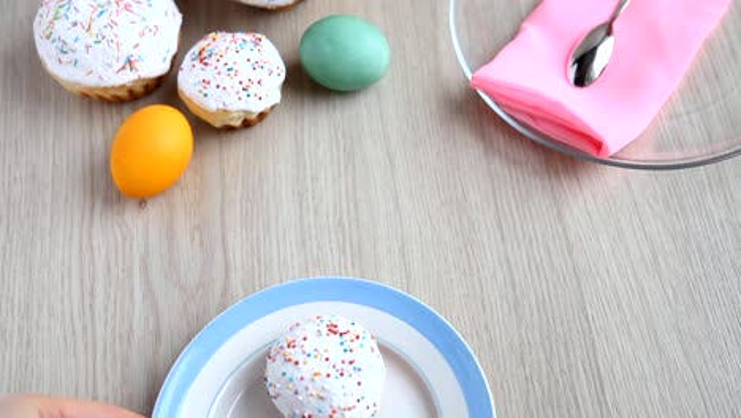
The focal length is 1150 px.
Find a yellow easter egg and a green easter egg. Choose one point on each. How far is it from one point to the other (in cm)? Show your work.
Yellow easter egg: pixel (151, 151), depth ≈ 65.6 cm
Green easter egg: pixel (344, 53), depth ≈ 68.8 cm
Difference across the image ≈ 12.5 cm
Depth difference = 68.8 − 65.6 = 3.2 cm
Distance = √(difference across the image² + depth difference²) = √(12.5² + 3.2²) = 12.9 cm
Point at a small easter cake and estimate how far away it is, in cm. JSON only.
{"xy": [231, 78], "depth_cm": 67.3}
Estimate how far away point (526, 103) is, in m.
0.681
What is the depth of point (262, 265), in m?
0.660
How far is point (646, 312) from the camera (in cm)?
63.7
